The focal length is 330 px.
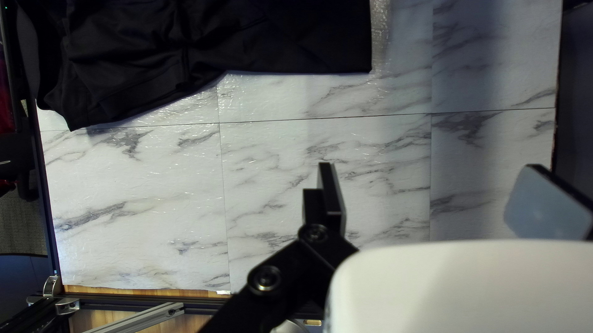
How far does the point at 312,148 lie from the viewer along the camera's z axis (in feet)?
1.573

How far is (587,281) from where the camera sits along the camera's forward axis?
0.217ft

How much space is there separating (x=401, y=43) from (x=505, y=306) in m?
0.445

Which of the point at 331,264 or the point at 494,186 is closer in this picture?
the point at 331,264

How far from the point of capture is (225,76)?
482mm

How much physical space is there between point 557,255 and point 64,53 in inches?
23.51

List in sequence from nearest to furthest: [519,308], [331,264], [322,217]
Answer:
[519,308] < [331,264] < [322,217]

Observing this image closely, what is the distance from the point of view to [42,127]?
53.2cm

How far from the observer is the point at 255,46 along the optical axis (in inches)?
18.14

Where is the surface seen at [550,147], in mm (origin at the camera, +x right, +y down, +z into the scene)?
(352, -27, 439)

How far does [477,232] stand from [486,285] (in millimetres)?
465

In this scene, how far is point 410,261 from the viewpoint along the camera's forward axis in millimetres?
72

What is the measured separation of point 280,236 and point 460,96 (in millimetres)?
326

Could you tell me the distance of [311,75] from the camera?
1.528 feet

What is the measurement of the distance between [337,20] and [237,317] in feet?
1.425

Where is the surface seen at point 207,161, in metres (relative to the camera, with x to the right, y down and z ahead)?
(-0.126, -0.009, 0.503)

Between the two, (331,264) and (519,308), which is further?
(331,264)

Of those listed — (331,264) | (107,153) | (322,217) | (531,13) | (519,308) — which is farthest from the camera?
(107,153)

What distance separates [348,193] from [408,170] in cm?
9.1

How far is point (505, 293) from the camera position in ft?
0.211

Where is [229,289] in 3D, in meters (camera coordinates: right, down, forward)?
(-0.097, 0.197, 0.527)

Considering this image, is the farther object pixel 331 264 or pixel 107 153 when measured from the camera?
pixel 107 153

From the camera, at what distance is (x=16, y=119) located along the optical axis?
52.3 cm
